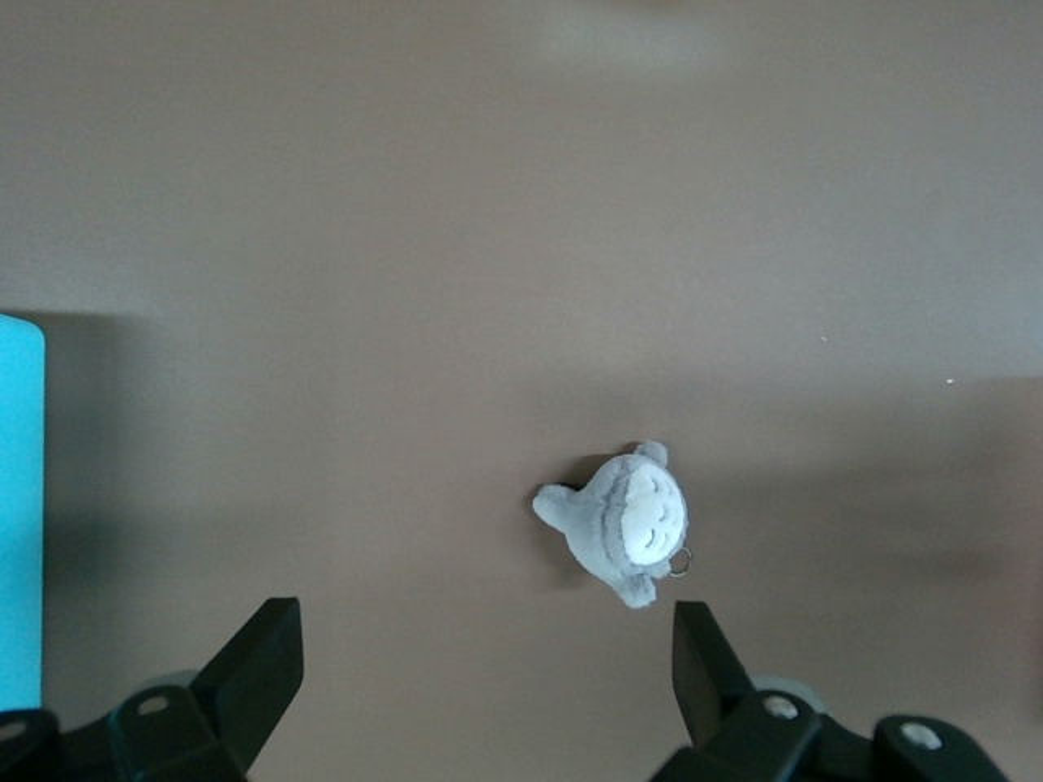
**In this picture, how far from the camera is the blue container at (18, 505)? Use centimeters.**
34.5 cm

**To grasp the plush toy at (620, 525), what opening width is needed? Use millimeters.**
84 mm

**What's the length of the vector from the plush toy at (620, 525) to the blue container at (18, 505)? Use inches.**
13.7 in

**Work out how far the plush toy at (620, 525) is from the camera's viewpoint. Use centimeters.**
40.8 cm

